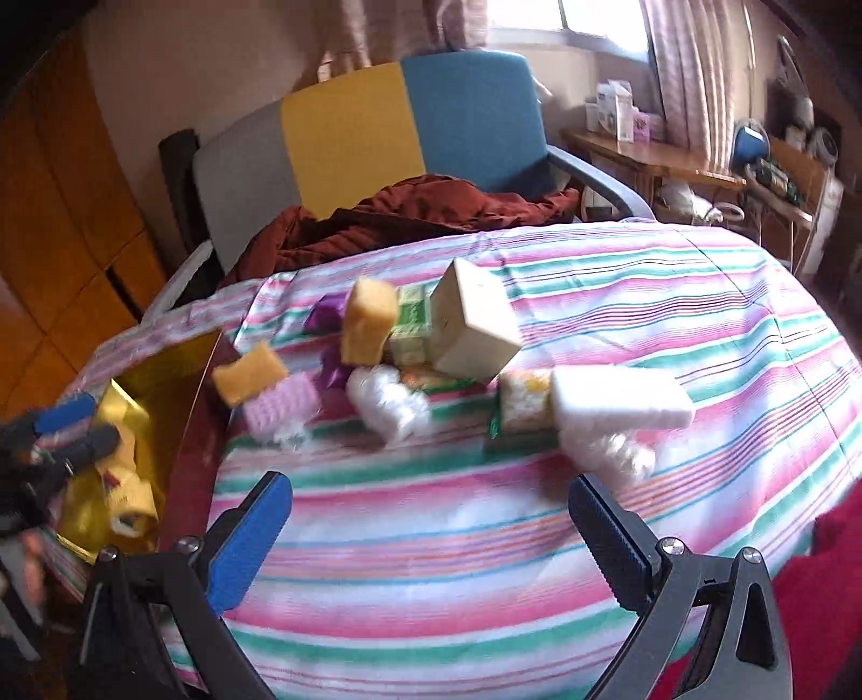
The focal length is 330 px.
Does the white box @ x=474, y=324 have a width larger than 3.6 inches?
no
